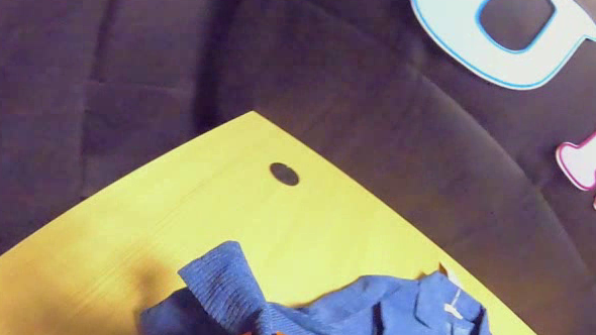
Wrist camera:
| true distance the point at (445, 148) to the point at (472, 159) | 5.1 cm |
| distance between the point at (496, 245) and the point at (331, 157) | 37.4 cm |
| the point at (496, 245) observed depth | 52.1 cm |
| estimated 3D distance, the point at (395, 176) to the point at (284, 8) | 38.3 cm |
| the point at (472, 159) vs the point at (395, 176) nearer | the point at (472, 159) |
